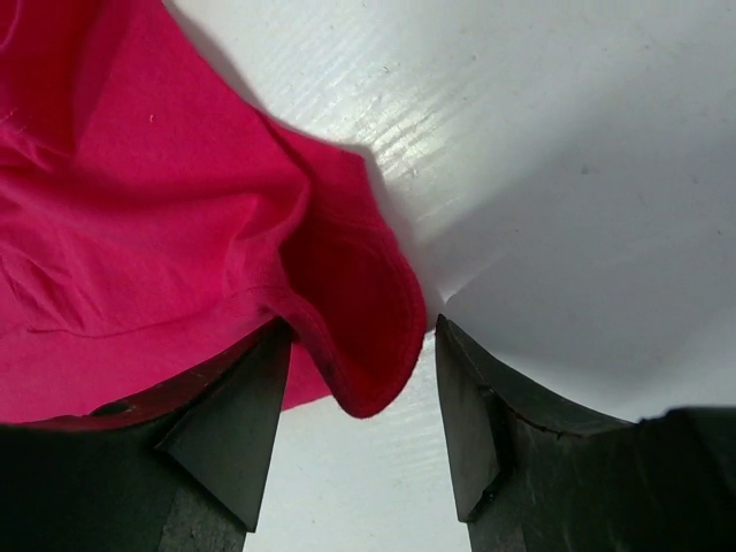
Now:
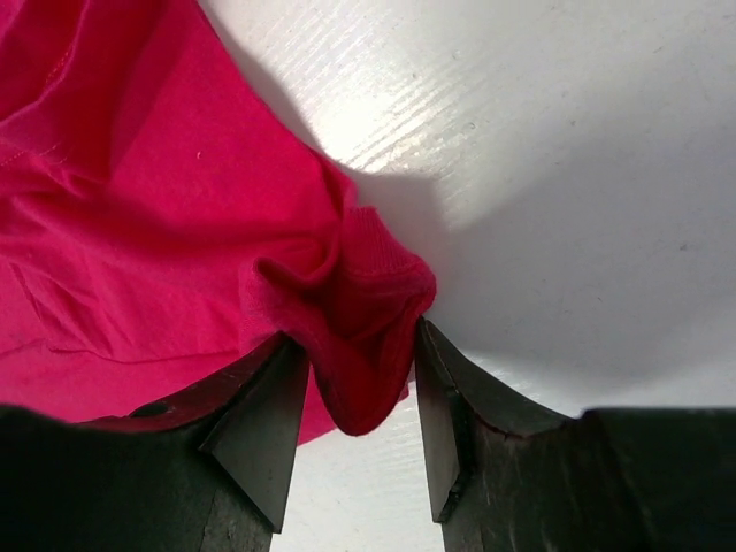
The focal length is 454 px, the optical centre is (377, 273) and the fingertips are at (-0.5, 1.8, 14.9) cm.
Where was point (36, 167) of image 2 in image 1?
[5, 141]
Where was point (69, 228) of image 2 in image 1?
[42, 203]
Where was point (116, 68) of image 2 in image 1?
[71, 39]
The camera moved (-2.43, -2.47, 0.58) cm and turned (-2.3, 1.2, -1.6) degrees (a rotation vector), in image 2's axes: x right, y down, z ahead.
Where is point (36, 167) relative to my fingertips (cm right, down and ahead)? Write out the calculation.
Same point in image 1: (5, 141)
Lens distortion: small
Corrected for the turn = (5, 141) rotated by (2.3, -1.2, 1.6) degrees = (-12, 108)
Shift in y = 108 − 167 = -59 px
Pixels from centre = 108 − 273 = -165 px
Depth = (focal length × move down − pixels from centre × move ahead) ÷ shift = (454 × (-2.47) − (-165) × 0.58) ÷ (-59) = (-1121.38 − (-95.7)) ÷ (-59) = -1025.68 ÷ (-59) = 17.4 cm
Right of the camera ≈ -13.3 cm
Down from the camera ≈ -4.1 cm
From the fingertips = (right, down, depth) − fingertips = (-13.3, -4.1, 17.4) − (-0.5, 1.8, 14.9) = (-12.8, -5.9, 2.5) cm
Is that point where the fingertips would close? no
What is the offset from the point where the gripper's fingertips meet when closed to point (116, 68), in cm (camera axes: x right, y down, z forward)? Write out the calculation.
Same point in image 1: (71, 39)
Lens distortion: small
Corrected for the turn = (71, 39) rotated by (2.3, -1.2, 1.6) degrees = (57, 3)
Shift in y = 3 − 68 = -65 px
Pixels from centre = 3 − 273 = -270 px
Depth = (focal length × move down − pixels from centre × move ahead) ÷ shift = (454 × (-2.47) − (-270) × 0.58) ÷ (-65) = (-1121.38 − (-156.6)) ÷ (-65) = -964.78 ÷ (-65) = 14.8 cm
Right of the camera = (x − centre x) × depth ÷ focal length = (116 − 377) × 14.8 ÷ 454 = -8.5 cm
Down from the camera = (y − centre y) × depth ÷ focal length = (68 − 273) × 14.8 ÷ 454 = -6.7 cm
From the fingertips = (right, down, depth) − fingertips = (-8.5, -6.7, 14.8) − (-0.5, 1.8, 14.9) = (-8.0, -8.5, -0.1) cm
Is that point where the fingertips would close? no
